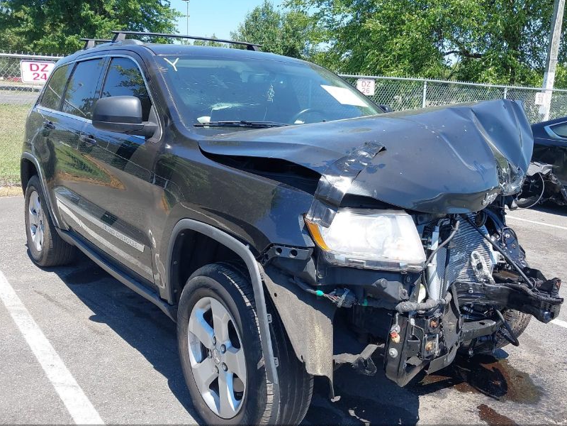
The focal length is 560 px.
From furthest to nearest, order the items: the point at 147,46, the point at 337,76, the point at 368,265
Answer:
the point at 337,76 → the point at 147,46 → the point at 368,265

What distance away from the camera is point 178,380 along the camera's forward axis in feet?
11.3

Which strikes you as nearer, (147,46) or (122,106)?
(122,106)

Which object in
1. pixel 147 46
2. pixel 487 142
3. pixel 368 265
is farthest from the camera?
pixel 147 46

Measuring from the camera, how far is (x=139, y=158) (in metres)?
3.33

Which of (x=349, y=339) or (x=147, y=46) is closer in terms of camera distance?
(x=349, y=339)

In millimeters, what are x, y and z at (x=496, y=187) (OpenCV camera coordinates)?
(1005, -122, 2651)

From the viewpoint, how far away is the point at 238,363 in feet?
8.59

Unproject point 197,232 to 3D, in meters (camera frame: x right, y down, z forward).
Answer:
(-0.46, 0.10, 2.98)

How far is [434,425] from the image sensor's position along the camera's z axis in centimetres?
303

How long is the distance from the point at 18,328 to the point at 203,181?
2292 millimetres

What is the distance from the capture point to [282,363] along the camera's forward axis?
2402 millimetres

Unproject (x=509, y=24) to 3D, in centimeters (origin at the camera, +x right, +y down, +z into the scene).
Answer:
(811, -674, 2010)

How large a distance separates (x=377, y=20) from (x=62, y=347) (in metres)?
18.5

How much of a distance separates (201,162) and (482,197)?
1.37 m

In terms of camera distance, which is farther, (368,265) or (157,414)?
(157,414)

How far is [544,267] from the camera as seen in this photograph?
577 centimetres

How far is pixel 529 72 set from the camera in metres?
20.3

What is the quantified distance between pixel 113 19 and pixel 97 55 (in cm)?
3153

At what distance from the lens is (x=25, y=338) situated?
3990 mm

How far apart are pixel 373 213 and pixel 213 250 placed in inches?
40.7

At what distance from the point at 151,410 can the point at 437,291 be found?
67.8 inches

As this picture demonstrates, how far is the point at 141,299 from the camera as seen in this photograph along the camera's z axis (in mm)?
4724
